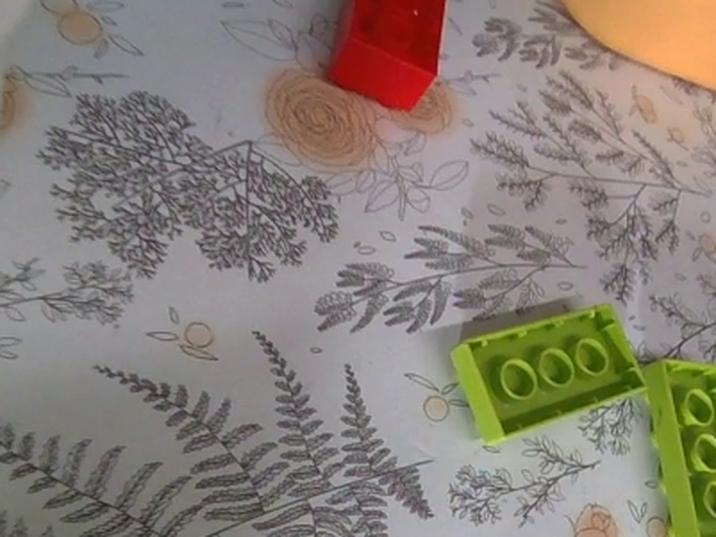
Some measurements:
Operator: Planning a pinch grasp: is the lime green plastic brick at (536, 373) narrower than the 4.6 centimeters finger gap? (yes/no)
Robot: yes
